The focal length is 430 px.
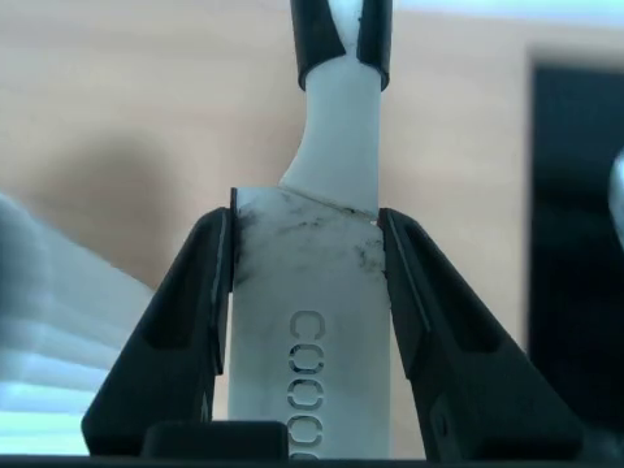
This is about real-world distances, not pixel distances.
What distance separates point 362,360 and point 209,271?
48 mm

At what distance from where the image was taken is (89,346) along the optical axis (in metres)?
0.223

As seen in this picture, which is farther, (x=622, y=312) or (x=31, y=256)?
(x=622, y=312)

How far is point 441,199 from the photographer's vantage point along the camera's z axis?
449 millimetres

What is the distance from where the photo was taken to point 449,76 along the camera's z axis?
0.520 meters

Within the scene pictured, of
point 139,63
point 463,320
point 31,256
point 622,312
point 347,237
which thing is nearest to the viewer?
point 463,320

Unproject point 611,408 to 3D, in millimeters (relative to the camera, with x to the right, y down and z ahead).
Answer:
(244, 143, 366)

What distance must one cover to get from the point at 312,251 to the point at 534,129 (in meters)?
0.453

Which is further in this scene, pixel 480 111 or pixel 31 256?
pixel 480 111

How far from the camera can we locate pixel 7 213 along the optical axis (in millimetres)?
203

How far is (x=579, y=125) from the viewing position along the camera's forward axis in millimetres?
484

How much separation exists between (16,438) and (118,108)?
43.2cm

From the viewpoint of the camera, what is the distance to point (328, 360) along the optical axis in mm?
116

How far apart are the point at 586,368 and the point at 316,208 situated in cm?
36.4

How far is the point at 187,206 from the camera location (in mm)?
444

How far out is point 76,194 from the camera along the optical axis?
45.8 cm

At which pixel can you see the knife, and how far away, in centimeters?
(339, 117), 13.1 centimeters

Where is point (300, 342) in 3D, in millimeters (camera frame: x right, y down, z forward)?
(-3, 30, 116)
